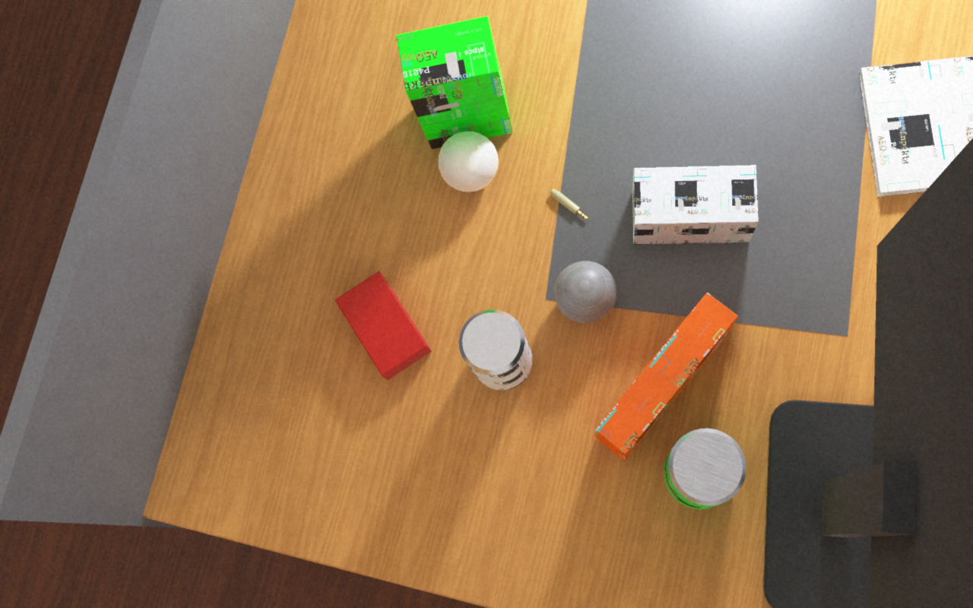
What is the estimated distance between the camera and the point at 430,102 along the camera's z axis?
3.858 feet

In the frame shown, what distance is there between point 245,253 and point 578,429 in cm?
42.9

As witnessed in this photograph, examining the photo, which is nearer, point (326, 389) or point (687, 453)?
point (687, 453)

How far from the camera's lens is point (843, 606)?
3.757 feet

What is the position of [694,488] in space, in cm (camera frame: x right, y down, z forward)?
(19.9, 17.6, 108.7)

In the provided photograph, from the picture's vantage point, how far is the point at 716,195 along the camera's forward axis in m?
1.174

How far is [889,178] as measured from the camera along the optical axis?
122.5 cm

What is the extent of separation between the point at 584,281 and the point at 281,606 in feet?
3.193

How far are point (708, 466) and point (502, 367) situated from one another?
8.66 inches

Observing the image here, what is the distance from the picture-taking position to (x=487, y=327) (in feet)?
3.705

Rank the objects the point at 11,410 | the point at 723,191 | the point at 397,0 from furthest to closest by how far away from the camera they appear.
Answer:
the point at 397,0, the point at 723,191, the point at 11,410

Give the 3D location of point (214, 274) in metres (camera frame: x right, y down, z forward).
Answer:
(-0.311, -0.033, 1.301)

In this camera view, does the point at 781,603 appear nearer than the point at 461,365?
Yes

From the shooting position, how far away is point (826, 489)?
1147 millimetres

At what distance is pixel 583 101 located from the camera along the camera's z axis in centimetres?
129.6

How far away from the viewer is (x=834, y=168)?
4.099 feet

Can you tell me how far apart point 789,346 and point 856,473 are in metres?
0.229
